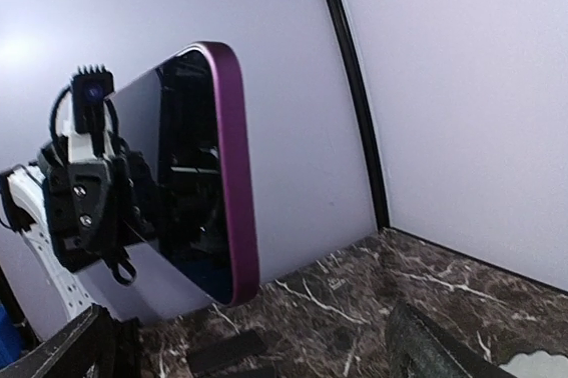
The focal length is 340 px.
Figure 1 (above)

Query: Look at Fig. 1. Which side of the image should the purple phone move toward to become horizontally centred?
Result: right
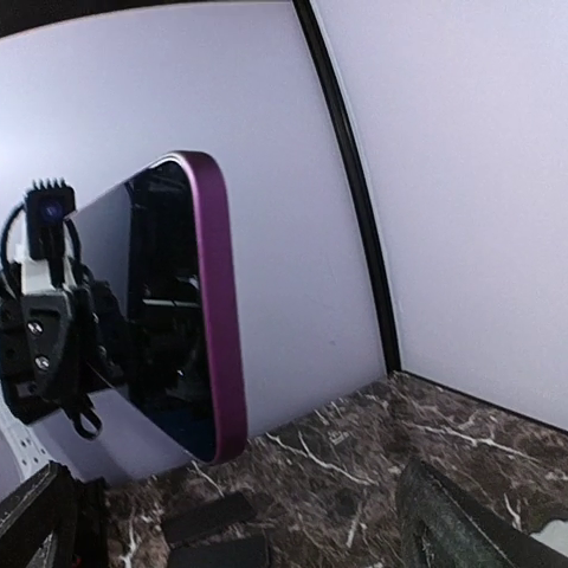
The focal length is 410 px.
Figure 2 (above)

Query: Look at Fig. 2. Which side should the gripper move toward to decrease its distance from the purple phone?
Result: left
